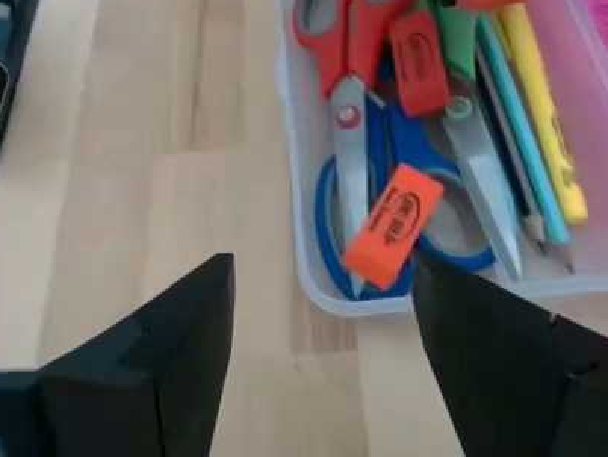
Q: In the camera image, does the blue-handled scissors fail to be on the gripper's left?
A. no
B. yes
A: B. yes
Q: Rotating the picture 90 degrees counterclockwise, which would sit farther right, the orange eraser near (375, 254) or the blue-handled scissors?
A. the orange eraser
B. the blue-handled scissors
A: A. the orange eraser
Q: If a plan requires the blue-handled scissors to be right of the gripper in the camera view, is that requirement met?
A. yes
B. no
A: A. yes
